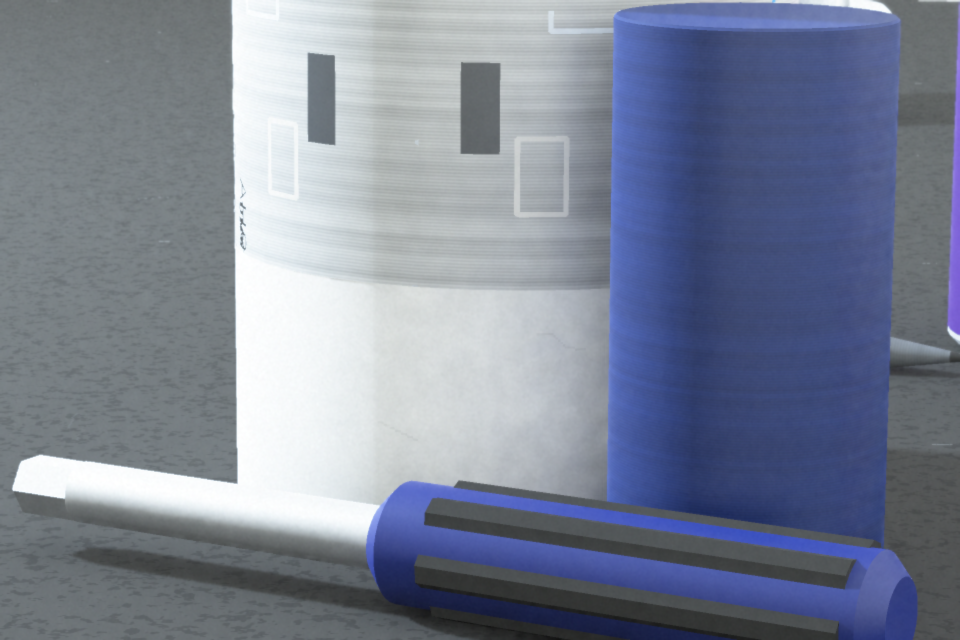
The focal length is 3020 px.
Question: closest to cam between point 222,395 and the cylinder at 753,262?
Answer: cylinder at 753,262

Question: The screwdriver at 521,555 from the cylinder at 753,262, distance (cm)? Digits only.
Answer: 5

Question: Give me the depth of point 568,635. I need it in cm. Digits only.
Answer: 40

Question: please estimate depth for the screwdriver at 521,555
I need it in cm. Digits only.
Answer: 40

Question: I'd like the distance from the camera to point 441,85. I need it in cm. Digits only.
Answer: 43

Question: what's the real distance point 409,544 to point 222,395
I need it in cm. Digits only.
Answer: 15

